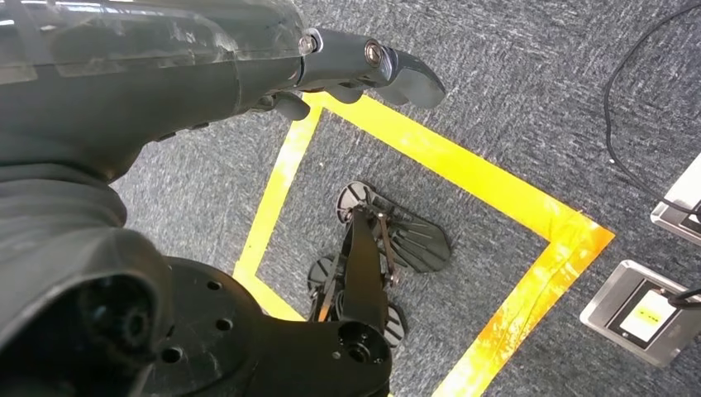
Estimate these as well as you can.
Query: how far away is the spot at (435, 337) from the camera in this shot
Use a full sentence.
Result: In this image, the depth of the spot at (435, 337) is roughly 629 millimeters.
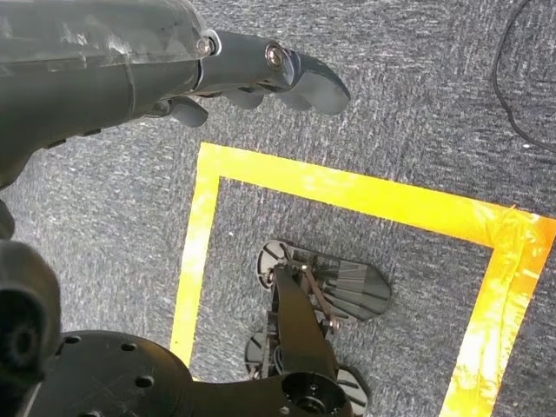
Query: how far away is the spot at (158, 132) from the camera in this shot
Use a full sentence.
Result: In this image, the depth of the spot at (158, 132) is roughly 768 millimeters.
